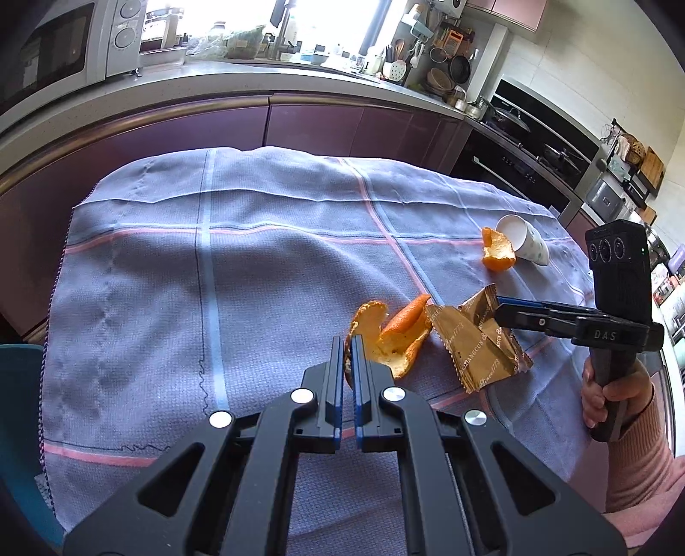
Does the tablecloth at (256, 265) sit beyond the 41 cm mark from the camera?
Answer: nope
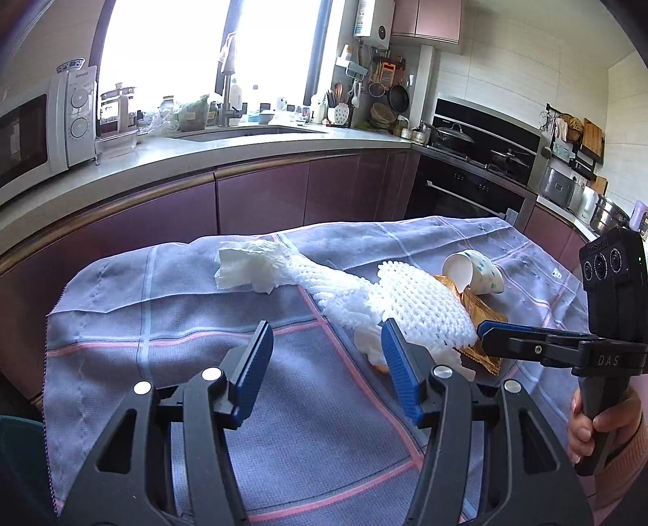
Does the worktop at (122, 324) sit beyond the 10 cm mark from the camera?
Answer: yep
